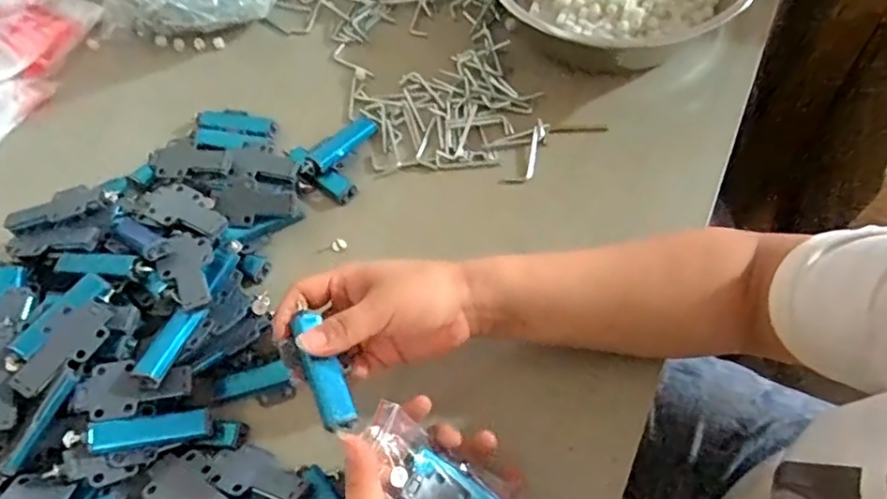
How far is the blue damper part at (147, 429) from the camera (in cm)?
40.6
